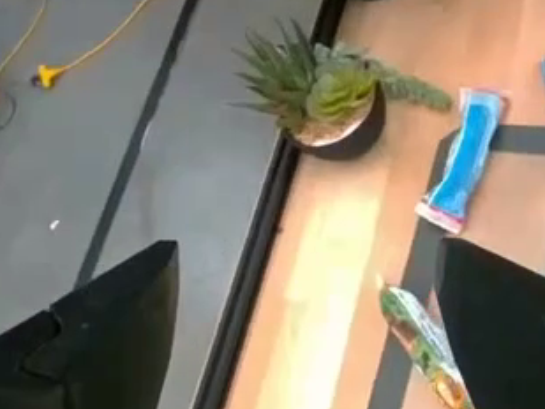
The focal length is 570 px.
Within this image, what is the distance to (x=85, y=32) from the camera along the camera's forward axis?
9.220 feet

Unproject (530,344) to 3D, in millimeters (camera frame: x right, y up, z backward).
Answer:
(34, -18, -77)

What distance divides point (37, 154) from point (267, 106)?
2297mm

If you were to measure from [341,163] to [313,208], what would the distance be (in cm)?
5.4

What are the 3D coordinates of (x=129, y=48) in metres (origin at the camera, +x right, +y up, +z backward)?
(-0.652, 0.711, -2.530)

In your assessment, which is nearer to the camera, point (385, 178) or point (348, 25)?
point (385, 178)

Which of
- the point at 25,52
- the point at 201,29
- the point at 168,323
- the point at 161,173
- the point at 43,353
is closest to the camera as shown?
the point at 43,353

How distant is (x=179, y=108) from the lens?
217.5cm

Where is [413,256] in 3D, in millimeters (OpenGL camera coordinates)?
(120, -44, -498)

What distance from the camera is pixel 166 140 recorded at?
213.2 centimetres

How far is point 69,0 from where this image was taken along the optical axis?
306.3 cm

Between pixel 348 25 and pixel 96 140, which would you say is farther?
pixel 96 140

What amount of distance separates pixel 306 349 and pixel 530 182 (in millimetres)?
235

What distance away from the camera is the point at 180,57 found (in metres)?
2.305

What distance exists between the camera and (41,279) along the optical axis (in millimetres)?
2185

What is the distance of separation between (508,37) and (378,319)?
28.9 centimetres

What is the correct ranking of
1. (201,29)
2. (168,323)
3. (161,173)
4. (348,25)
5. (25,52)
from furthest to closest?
(25,52), (201,29), (161,173), (348,25), (168,323)

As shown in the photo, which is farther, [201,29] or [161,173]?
[201,29]

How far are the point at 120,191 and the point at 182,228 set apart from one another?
1.294 feet

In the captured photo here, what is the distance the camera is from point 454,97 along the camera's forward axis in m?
0.538

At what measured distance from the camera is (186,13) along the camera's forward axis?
7.935ft

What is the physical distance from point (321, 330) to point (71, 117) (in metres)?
2.314

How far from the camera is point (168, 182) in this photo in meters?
2.034
